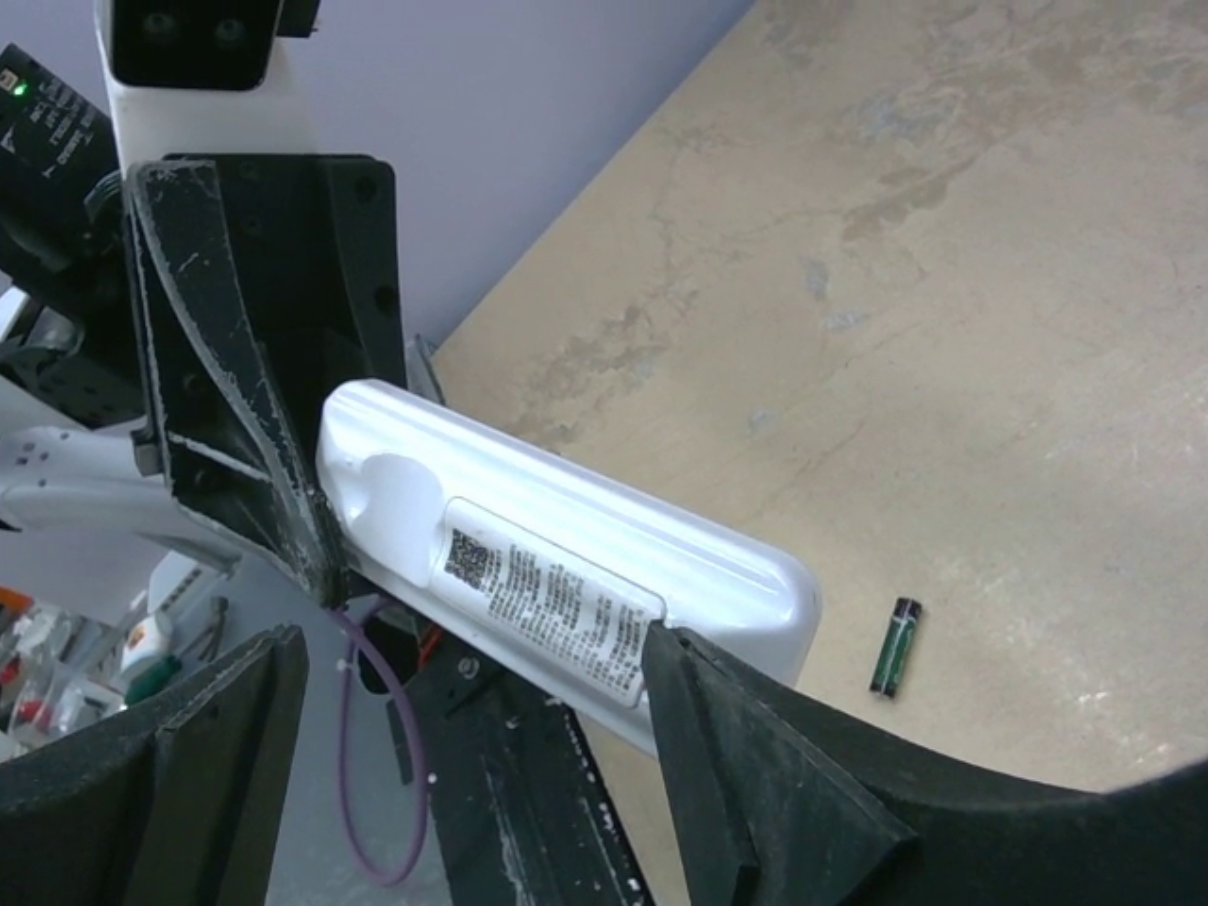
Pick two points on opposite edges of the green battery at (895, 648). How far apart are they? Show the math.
Physical size ≈ 4.3 cm
Opposite edges: (881, 694), (911, 598)
Size in pixels = √((911 - 881)² + (694 - 598)²) = 101 px
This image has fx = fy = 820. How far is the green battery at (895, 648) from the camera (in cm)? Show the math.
Distance = focal length × physical size / size in pixels = 820 × 4.3 / 101 = 34.9 cm
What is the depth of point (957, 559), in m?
0.349
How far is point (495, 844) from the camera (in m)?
0.449
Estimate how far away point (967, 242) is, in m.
0.416
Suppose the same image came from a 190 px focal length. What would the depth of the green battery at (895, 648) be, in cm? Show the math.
Distance = focal length × physical size / size in pixels = 190 × 4.3 / 101 = 8.1 cm
